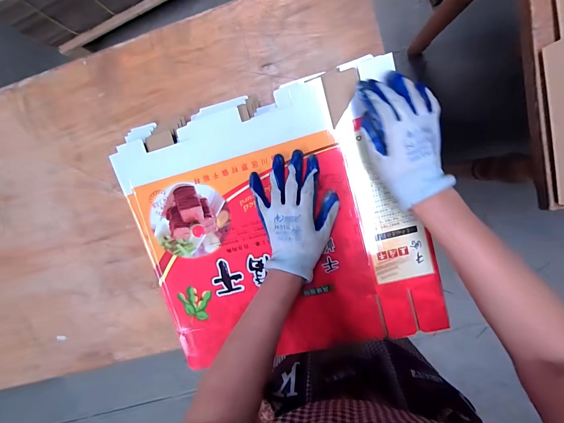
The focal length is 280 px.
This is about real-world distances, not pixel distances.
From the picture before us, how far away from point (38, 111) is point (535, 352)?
84.9 cm

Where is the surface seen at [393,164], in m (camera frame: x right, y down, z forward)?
(0.133, -0.056, 0.341)

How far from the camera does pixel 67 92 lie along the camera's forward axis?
0.51 meters

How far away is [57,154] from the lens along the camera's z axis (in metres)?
0.56

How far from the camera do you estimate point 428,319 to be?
44.9 centimetres

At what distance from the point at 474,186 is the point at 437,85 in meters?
0.46

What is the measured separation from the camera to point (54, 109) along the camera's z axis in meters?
0.55

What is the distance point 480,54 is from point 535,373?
1.13m

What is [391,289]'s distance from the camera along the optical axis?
443 millimetres

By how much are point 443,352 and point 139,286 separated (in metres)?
1.35

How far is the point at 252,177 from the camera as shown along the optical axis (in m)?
0.44

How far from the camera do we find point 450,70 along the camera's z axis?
113.0cm

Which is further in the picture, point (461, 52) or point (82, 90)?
point (461, 52)

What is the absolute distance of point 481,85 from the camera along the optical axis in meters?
1.07

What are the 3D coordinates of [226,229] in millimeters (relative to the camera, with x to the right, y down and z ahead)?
(-93, 30, 474)

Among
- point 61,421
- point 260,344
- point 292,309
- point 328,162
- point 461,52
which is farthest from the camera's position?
point 61,421

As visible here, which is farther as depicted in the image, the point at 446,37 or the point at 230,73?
the point at 446,37

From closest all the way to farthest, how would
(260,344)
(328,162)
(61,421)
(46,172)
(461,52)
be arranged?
(260,344) < (328,162) < (46,172) < (461,52) < (61,421)

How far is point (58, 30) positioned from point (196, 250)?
1181 mm

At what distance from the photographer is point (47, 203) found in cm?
60.1

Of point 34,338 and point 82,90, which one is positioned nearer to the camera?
point 82,90

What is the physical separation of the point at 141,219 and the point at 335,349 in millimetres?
467

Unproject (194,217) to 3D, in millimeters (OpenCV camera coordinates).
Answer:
(-147, 10, 478)
